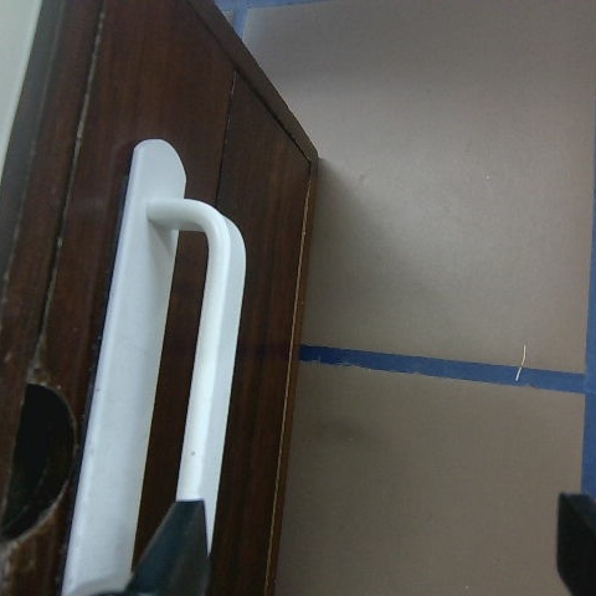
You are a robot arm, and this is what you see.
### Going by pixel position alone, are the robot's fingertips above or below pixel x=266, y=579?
above

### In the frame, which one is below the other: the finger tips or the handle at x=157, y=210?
the finger tips

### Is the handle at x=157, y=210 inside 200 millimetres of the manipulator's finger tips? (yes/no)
yes

